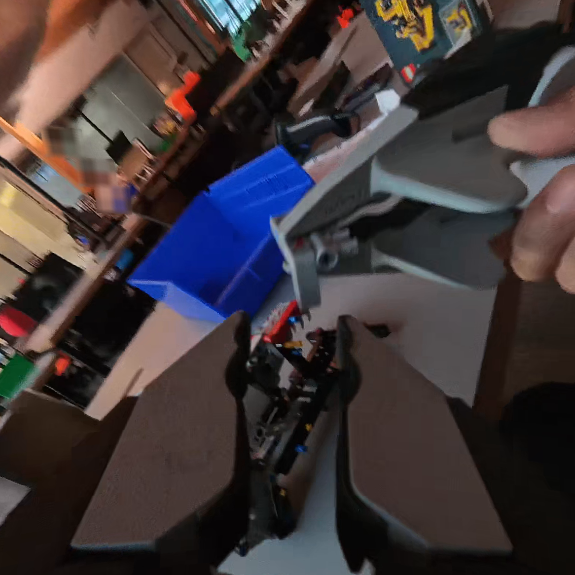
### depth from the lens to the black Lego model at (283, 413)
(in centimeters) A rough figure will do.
That's 27 cm.

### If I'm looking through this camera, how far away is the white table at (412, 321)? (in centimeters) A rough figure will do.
I'd estimate 29 cm.

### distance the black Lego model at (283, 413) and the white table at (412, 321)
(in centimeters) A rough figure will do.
My estimate is 12 cm.

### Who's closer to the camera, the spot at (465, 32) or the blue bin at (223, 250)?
The spot at (465, 32) is in front.

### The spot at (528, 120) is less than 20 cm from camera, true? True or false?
true

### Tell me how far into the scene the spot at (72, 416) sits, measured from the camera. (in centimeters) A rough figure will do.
Around 48 cm.

